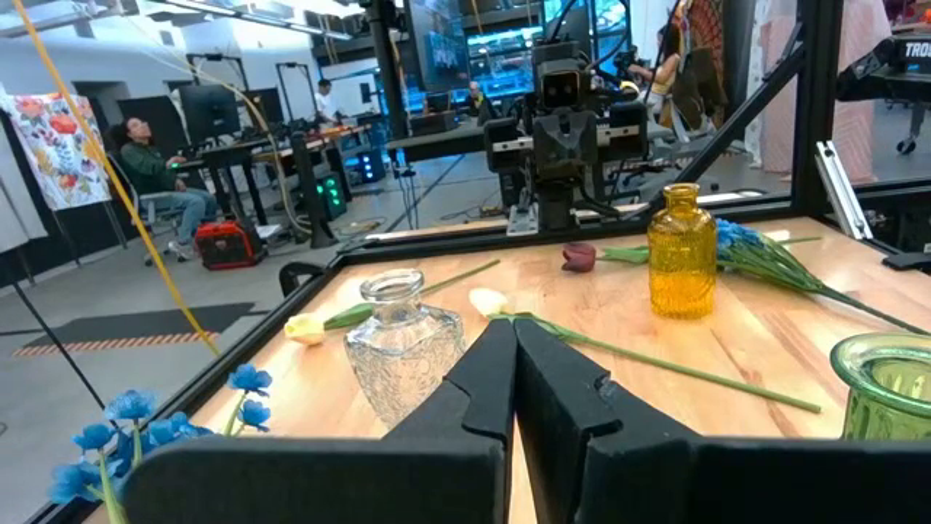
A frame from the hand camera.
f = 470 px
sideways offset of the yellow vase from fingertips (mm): 193 to the right
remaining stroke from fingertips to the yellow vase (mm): 336
